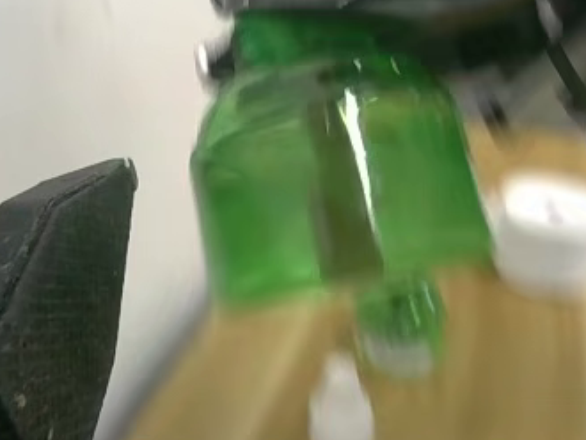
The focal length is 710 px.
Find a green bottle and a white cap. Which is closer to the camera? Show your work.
Green bottle: pixel (332, 176), depth ≈ 10.1 cm
White cap: pixel (340, 405), depth ≈ 32.7 cm
Compare the depths: 10.1 < 32.7
Answer: green bottle
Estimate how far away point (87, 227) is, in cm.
8.6
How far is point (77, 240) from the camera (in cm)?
8.2
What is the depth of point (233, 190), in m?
0.105
